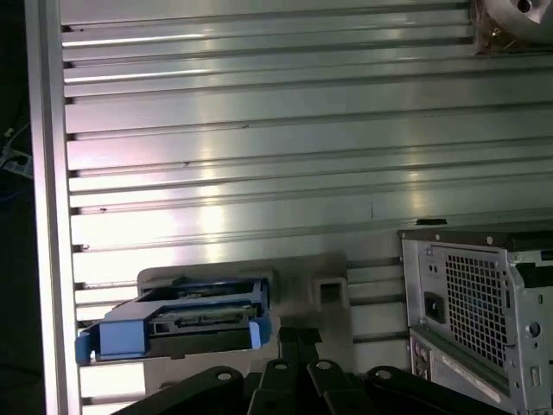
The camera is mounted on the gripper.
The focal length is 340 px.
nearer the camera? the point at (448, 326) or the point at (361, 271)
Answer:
The point at (448, 326) sits closer.
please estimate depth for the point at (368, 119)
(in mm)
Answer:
Looks like 375 mm.
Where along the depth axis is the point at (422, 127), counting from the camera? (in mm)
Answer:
Around 376 mm.
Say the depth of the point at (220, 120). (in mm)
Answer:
Estimated at 372 mm.
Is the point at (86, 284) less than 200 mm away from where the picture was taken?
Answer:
No
